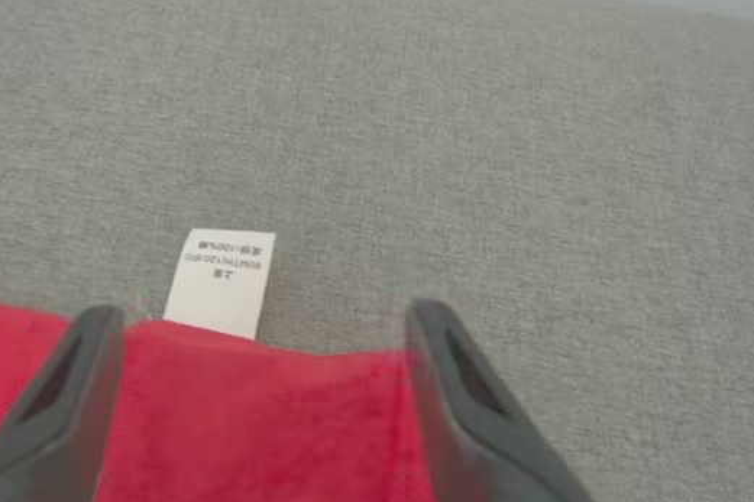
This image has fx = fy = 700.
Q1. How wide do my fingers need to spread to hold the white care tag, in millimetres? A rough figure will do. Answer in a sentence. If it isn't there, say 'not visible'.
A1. That'd be about 27 millimetres.

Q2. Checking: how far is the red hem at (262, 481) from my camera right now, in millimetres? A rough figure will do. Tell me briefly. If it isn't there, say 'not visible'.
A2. Estimated at 173 millimetres.

